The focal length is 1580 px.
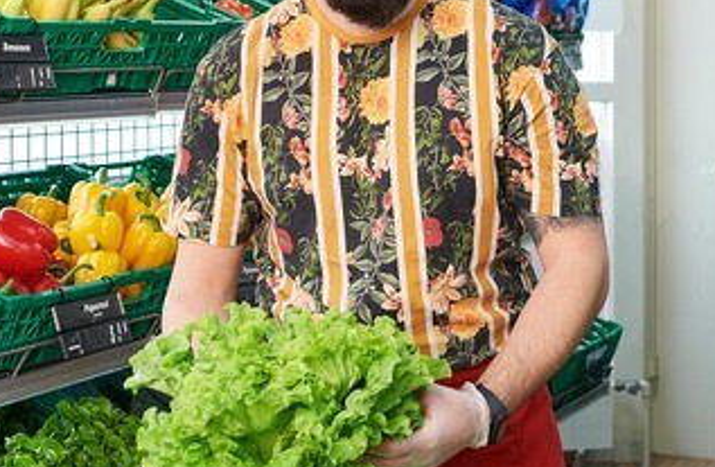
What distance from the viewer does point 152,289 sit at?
130 inches

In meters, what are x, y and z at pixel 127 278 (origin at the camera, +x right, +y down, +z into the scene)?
(-0.46, 0.09, 3.21)

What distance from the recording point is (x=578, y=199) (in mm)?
2410

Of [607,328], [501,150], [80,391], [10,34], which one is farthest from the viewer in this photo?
[607,328]

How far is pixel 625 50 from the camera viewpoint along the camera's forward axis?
6.80 meters

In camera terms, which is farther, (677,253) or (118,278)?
(677,253)

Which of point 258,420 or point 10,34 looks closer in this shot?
point 258,420

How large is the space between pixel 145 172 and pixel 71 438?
873mm

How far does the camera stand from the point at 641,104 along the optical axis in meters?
6.81

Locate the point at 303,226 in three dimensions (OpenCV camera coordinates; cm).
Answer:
(-8, -1, 249)

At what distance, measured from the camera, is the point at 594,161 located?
96.6 inches

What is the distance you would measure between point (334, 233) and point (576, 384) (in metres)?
2.30

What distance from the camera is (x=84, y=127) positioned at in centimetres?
464

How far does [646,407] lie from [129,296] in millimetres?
4015

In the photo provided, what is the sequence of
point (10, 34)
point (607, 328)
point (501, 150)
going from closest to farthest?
1. point (501, 150)
2. point (10, 34)
3. point (607, 328)

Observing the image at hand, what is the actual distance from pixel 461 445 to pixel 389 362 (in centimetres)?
23

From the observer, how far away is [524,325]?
7.73ft

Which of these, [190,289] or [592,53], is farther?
[592,53]

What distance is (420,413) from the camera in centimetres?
201

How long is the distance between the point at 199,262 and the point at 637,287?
15.0ft

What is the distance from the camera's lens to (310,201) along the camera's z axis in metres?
2.47

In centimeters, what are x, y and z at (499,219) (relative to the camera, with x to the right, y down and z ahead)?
(22, -2, 248)

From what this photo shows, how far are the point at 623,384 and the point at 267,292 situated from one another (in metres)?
4.50
